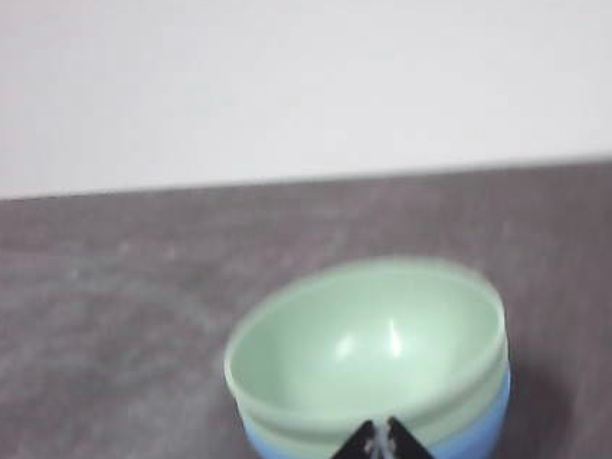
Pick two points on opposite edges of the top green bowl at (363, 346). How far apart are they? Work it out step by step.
Physical span ≈ 13.2 cm
Opposite edges: (226, 350), (506, 350)
Span in the image = 506 − 226 = 280 px
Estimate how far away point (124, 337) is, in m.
0.537
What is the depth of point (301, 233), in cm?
67.8
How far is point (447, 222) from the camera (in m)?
0.642
